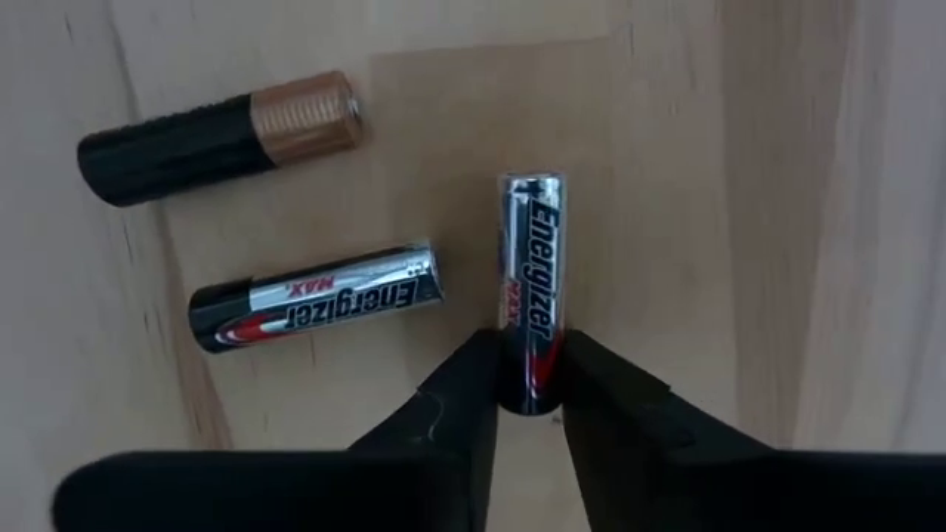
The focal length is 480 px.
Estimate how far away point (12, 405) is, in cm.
10.9
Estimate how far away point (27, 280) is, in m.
0.101
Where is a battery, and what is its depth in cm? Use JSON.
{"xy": [247, 311], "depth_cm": 9.1}
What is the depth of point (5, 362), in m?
0.106
